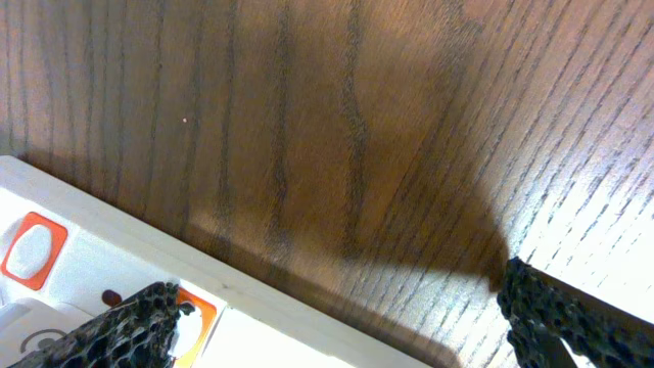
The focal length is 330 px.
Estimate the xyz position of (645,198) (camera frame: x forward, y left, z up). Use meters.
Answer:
(0.088, -0.086, -0.004)

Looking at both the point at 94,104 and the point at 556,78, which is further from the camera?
the point at 94,104

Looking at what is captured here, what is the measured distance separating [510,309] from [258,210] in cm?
8.0

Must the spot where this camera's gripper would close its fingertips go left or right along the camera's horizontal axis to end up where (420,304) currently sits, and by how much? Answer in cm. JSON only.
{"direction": "right", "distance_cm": 3.2}

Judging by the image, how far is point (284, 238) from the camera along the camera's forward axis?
0.11m

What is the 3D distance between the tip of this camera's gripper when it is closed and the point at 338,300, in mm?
20

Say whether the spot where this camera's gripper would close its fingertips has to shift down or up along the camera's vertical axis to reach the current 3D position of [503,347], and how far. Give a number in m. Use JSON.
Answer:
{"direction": "down", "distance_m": 0.018}

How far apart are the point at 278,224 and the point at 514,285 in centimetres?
7.2

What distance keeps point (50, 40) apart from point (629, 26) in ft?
0.56

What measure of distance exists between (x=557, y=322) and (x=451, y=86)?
62 millimetres

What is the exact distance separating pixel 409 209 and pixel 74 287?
0.11 metres

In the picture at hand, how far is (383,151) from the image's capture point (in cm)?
9.9

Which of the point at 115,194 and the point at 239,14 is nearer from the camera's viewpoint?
the point at 239,14

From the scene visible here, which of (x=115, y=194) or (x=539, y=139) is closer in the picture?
(x=539, y=139)

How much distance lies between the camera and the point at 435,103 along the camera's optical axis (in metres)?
0.09

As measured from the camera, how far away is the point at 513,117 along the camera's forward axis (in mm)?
90

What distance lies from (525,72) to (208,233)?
11.0 centimetres

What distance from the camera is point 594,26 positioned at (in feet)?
0.27

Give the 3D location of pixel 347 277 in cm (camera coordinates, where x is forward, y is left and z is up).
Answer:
(11.0, -0.8, -3.2)

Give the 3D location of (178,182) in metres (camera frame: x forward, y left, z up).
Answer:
(0.116, 0.051, 0.000)

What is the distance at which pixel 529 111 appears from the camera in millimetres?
89

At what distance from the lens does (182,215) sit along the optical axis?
0.12 meters

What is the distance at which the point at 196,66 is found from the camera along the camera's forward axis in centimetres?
10.4

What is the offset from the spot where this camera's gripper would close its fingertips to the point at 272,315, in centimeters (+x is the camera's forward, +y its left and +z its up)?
(0.8, 1.6, -0.6)

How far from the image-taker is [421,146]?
0.316ft
